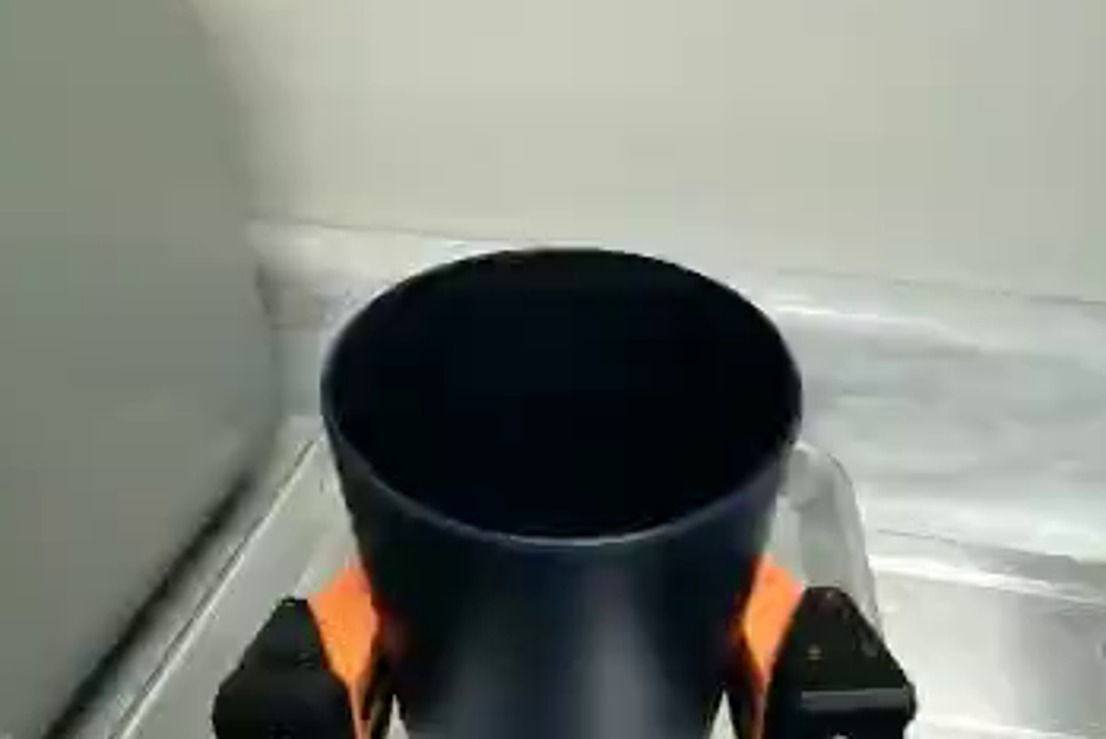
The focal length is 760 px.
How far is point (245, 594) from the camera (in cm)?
29.0
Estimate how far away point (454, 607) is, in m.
0.106
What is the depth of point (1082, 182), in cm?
28.8
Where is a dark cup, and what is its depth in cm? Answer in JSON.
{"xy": [562, 423], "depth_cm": 16.3}
